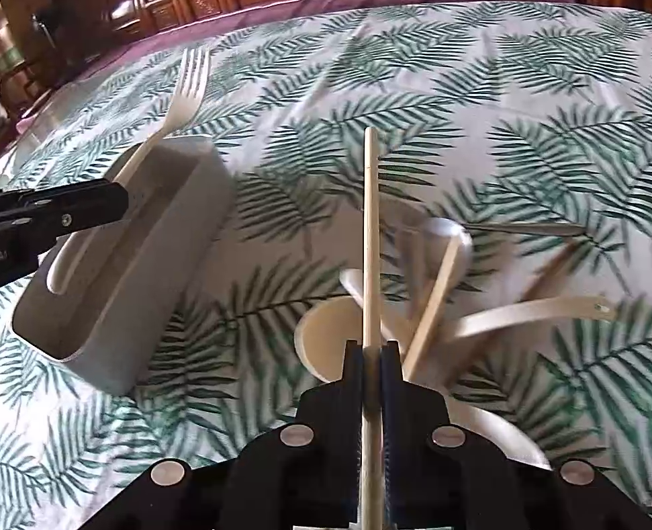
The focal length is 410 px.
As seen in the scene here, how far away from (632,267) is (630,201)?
0.061 m

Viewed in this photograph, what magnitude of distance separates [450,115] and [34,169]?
2.202ft

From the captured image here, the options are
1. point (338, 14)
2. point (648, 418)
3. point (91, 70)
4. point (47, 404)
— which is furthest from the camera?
point (91, 70)

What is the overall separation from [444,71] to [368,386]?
0.381 meters

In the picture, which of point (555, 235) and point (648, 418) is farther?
point (555, 235)

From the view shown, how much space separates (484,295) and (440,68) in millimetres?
286

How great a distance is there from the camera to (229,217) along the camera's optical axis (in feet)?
1.077

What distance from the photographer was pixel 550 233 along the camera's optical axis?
236mm

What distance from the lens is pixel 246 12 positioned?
1166 mm

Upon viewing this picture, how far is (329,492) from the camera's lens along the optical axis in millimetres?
70

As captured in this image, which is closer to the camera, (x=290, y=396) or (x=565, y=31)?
(x=290, y=396)

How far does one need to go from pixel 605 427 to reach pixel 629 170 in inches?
7.88

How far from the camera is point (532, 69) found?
357 mm

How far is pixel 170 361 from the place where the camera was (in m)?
0.258

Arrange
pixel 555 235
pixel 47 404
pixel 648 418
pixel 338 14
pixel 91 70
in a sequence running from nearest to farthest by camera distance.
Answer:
pixel 648 418, pixel 555 235, pixel 47 404, pixel 338 14, pixel 91 70

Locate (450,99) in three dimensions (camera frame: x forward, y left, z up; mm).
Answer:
(354, -115, 156)

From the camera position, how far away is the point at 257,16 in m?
1.089

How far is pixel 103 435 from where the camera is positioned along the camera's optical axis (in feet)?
0.766

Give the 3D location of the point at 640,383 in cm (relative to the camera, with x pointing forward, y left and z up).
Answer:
(16.3, -16.1, -6.4)

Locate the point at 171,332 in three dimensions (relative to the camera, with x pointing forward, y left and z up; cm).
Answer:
(27.2, 10.8, -4.7)

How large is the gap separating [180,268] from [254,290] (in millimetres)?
59

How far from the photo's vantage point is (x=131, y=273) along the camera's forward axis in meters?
0.241

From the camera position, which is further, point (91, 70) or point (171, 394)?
point (91, 70)
